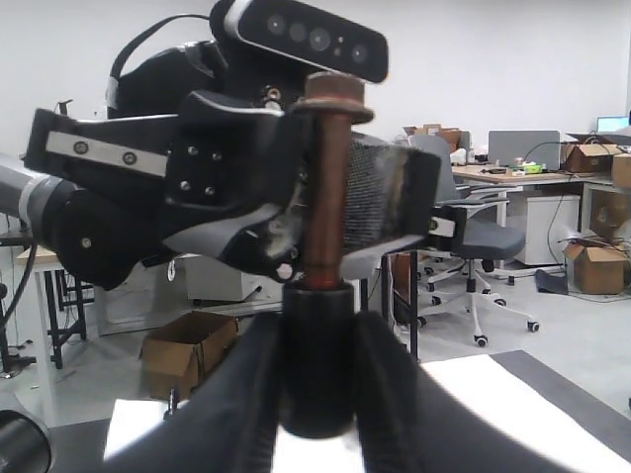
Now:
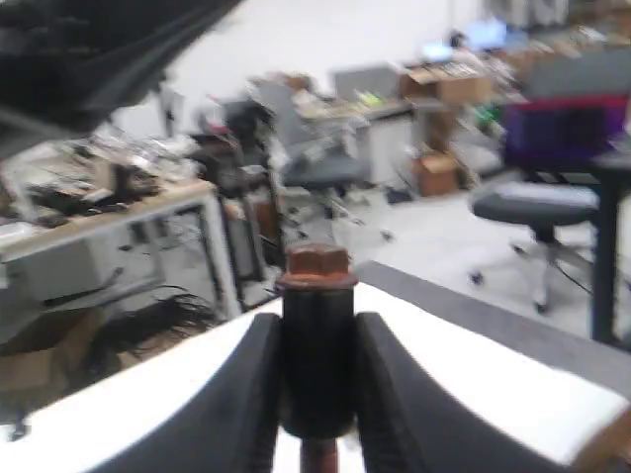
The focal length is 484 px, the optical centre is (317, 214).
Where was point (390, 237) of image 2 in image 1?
[536, 328]
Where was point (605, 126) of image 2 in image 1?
out of view
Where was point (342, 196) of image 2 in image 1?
[489, 271]
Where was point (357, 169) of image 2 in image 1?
[509, 245]
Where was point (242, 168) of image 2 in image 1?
hidden
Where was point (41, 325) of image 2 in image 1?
[187, 320]
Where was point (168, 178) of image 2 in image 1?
hidden
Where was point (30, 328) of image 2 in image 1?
[178, 320]
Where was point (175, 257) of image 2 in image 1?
hidden
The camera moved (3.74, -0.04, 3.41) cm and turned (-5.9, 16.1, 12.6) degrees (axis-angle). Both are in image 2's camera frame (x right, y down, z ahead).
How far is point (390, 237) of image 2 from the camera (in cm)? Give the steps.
Same point in image 1: (536, 328)
Lens distortion: small
With the camera's turn undone = (536, 328) rotated by (5.9, -16.1, -12.6) degrees = (398, 238)
Parallax in x = 398 - 390 = 8 px, too small to triangulate
Depth ≈ 284.9 cm
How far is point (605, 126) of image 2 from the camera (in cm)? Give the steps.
Same point in image 1: out of view, so can't triangulate
Depth ≈ 173.4 cm
